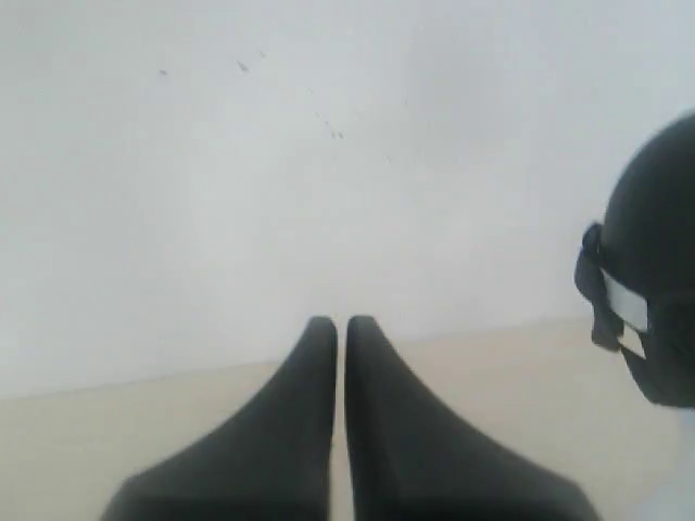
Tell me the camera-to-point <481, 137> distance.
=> That's 70.8 cm.
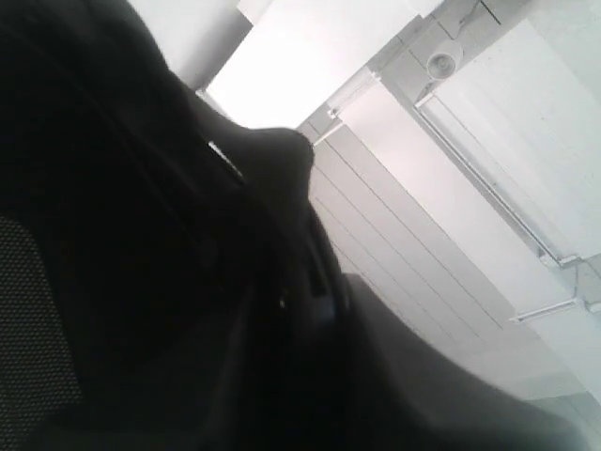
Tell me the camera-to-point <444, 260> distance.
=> That's 410.6 cm.
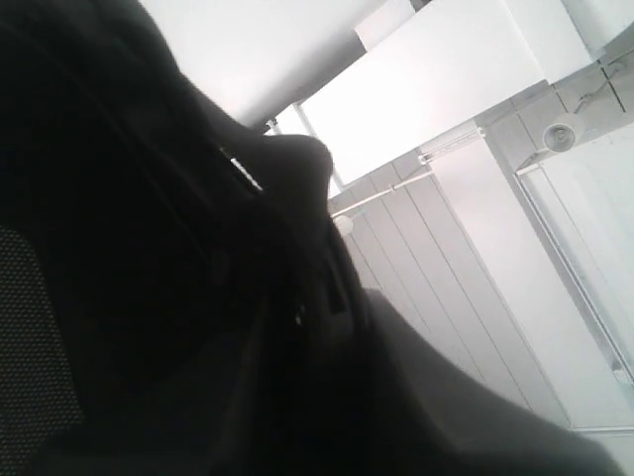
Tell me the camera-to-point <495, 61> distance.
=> That's 242.7 cm.
